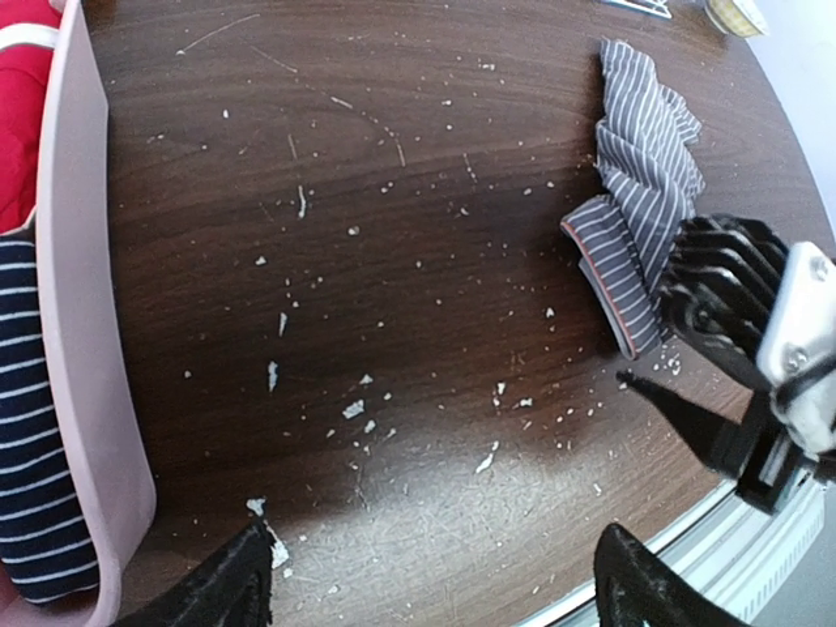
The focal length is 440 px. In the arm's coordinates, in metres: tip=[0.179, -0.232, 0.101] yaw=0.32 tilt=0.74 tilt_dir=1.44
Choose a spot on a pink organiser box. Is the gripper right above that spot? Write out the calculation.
Pink organiser box: at (85, 362)
Where the gripper would land: (356, 492)
Offset right in the image ≈ -0.094 m
Offset up in the image ≈ 0.043 m
Image right, in the arm's axes = (cos(yaw), sin(yaw)) = (cos(0.32), sin(0.32)) = (0.949, 0.315)
Image up, in the arm's axes = (-sin(yaw), cos(yaw)) = (-0.315, 0.949)
Move = offset right × image right + offset up × image up = -0.094 × (0.949, 0.315) + 0.043 × (-0.315, 0.949) = (-0.103, 0.011) m
New position = tip + move = (0.179, -0.232) + (-0.103, 0.011) = (0.076, -0.221) m
Distance to move = √((-0.103)² + 0.011²) = 0.104 m
Lined up (within 0.02 m)? 0.104 ≥ 0.02, so no
